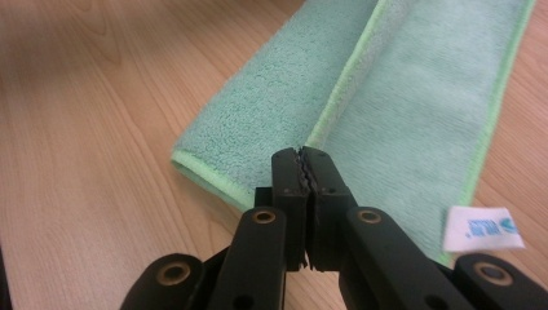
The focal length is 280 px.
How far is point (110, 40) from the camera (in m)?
0.219
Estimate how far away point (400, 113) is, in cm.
17.2
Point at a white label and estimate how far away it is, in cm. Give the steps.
Location: (482, 229)
Opposite edges: (445, 229), (517, 229)
Size in the image = 517 - 445 = 72 px
Actual size ~ 3.5 cm
Distance from the camera = focal length * actual size / size in the image = 280 * 3.5 / 72 = 13.6 cm
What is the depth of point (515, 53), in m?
0.193
